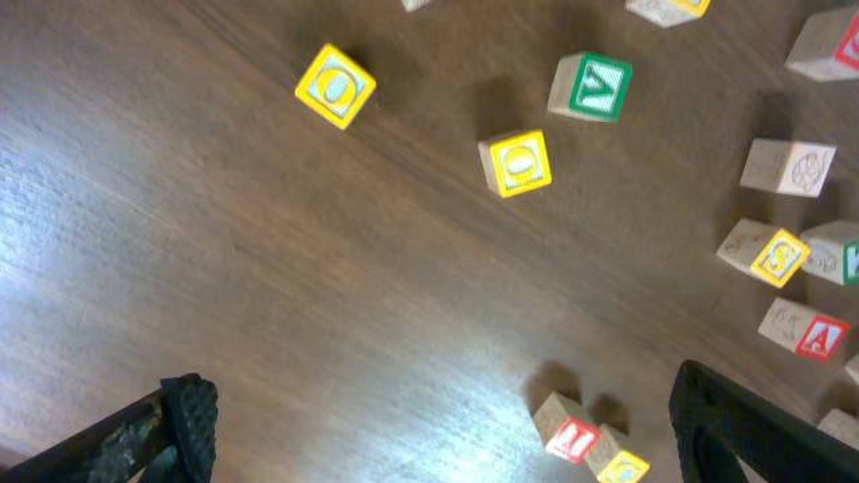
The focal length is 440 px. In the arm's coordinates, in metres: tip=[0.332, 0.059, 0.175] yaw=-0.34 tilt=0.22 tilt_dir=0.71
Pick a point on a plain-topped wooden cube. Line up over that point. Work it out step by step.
Plain-topped wooden cube: at (830, 239)
Spot straight below the gripper: (396, 219)
Gap right in the picture ≈ 0.292 m
Gap up in the picture ≈ -0.015 m
Picture right, in the arm's axes = (cos(yaw), sin(yaw)) = (cos(-0.34), sin(-0.34)) = (0.943, -0.333)
Picture up, in the arm's axes = (-sin(yaw), cos(yaw)) = (0.333, 0.943)
Move = gap right · picture right + gap up · picture up = 0.292 · (0.943, -0.333) + (-0.015) · (0.333, 0.943) = (0.270, -0.111) m
New position = tip + move = (0.332, 0.059) + (0.270, -0.111) = (0.602, -0.052) m
Length of the move = √(0.270² + (-0.111)²) = 0.292 m
Already lined up (within 0.02 m)? 0.292 ≥ 0.02, so no
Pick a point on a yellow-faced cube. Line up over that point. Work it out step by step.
Yellow-faced cube: at (336, 87)
Spot straight below the gripper: (396, 219)
Gap right in the picture ≈ -0.030 m
Gap up in the picture ≈ 0.075 m
Picture right, in the arm's axes = (cos(yaw), sin(yaw)) = (cos(-0.34), sin(-0.34)) = (0.943, -0.333)
Picture up, in the arm's axes = (-sin(yaw), cos(yaw)) = (0.333, 0.943)
Move = gap right · picture right + gap up · picture up = -0.030 · (0.943, -0.333) + 0.075 · (0.333, 0.943) = (-0.003, 0.081) m
New position = tip + move = (0.332, 0.059) + (-0.003, 0.081) = (0.329, 0.140) m
Length of the move = √((-0.003)² + 0.081²) = 0.081 m
Already lined up (within 0.02 m)? 0.081 ≥ 0.02, so no
